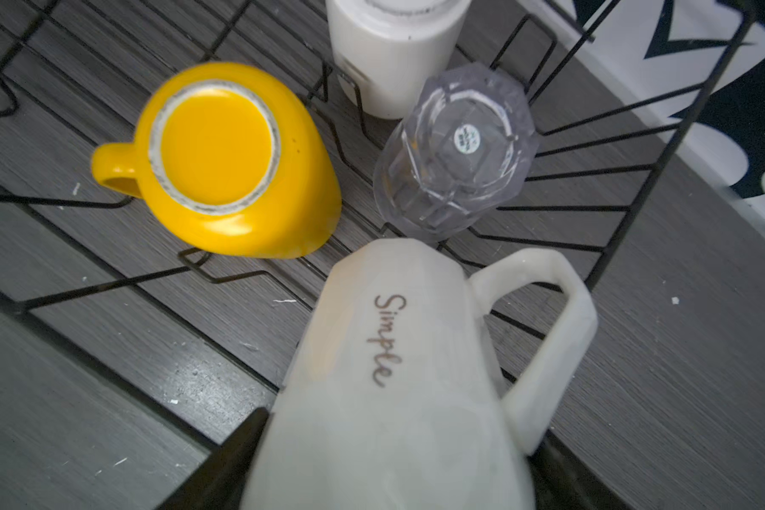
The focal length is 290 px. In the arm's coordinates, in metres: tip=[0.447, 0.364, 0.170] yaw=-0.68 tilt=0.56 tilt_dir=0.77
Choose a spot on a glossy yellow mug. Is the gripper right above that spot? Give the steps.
Glossy yellow mug: at (225, 162)
Where the gripper would land: (382, 338)
Offset right in the picture ≈ -0.064 m
Offset up in the picture ≈ 0.086 m
Picture right, in the arm's axes = (cos(yaw), sin(yaw)) = (cos(-0.68), sin(-0.68)) = (0.778, -0.629)
Picture up, in the arm's axes = (-sin(yaw), cos(yaw)) = (0.629, 0.778)
Move = offset right × picture right + offset up × picture up = -0.064 × (0.778, -0.629) + 0.086 × (0.629, 0.778) = (0.004, 0.107) m
Goal = tip + move = (0.447, 0.364) + (0.004, 0.107) = (0.451, 0.471) m
Length of the move = √(0.004² + 0.107²) = 0.107 m
Lined up (within 0.02 m)? 0.107 ≥ 0.02, so no
